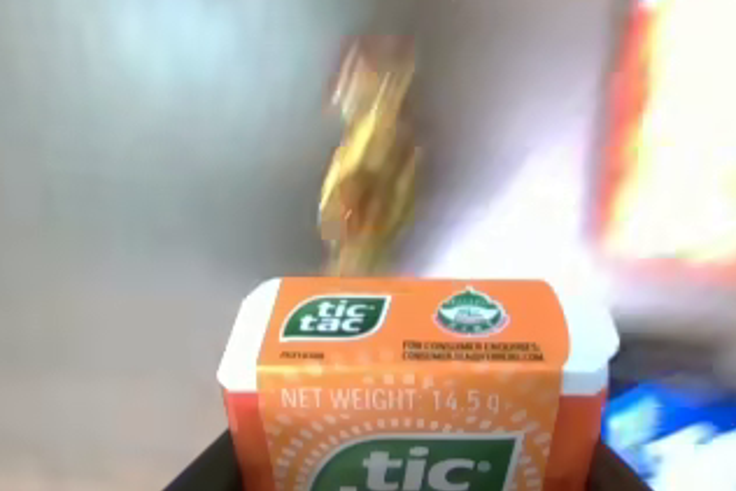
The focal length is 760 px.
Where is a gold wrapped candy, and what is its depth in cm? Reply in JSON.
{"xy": [371, 171], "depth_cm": 15.3}
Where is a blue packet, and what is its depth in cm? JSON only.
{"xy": [695, 438], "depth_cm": 18.2}
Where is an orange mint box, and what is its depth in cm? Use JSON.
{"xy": [415, 452], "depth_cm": 7.1}
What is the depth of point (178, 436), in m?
0.178
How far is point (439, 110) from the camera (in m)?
0.158
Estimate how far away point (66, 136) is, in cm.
15.7
